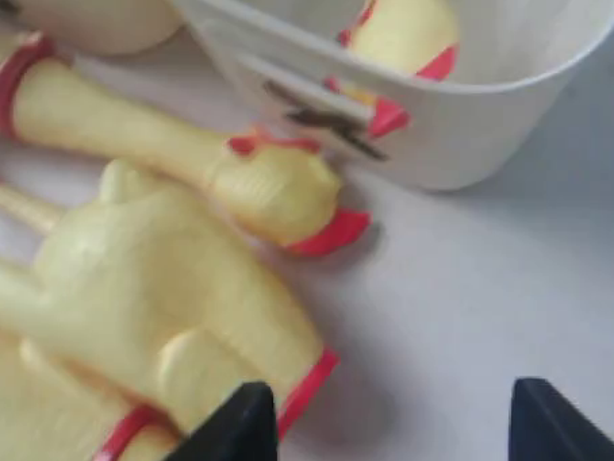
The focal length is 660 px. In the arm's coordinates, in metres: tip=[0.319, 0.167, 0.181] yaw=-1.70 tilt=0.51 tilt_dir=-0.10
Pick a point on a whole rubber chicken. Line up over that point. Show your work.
Whole rubber chicken: at (141, 291)
Going straight down, the gripper lands at: (389, 382)
Error right in the image ≈ -0.092 m
Error up in the image ≈ 0.035 m
Image right, in the arm's axes = (cos(yaw), sin(yaw)) = (cos(-1.70), sin(-1.70)) = (-0.129, -0.992)
Image up, in the arm's axes = (-sin(yaw), cos(yaw)) = (0.992, -0.129)
Move = error right × image right + error up × image up = -0.092 × (-0.129, -0.992) + 0.035 × (0.992, -0.129) = (0.047, 0.087) m
New position = tip + move = (0.319, 0.167) + (0.047, 0.087) = (0.366, 0.254) m
Length of the move = √(0.047² + 0.087²) = 0.099 m
Lined up before moving (within 0.02 m)? 0.099 ≥ 0.02, so no
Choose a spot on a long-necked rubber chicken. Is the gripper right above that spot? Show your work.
Long-necked rubber chicken: at (273, 183)
Going straight down, the gripper lands at: (389, 382)
Error right in the image ≈ -0.054 m
Error up in the image ≈ 0.089 m
Image right, in the arm's axes = (cos(yaw), sin(yaw)) = (cos(-1.70), sin(-1.70)) = (-0.129, -0.992)
Image up, in the arm's axes = (-sin(yaw), cos(yaw)) = (0.992, -0.129)
Move = error right × image right + error up × image up = -0.054 × (-0.129, -0.992) + 0.089 × (0.992, -0.129) = (0.095, 0.042) m
New position = tip + move = (0.319, 0.167) + (0.095, 0.042) = (0.414, 0.209) m
Length of the move = √(0.095² + 0.042²) = 0.104 m
Lined up (within 0.02 m)? 0.104 ≥ 0.02, so no
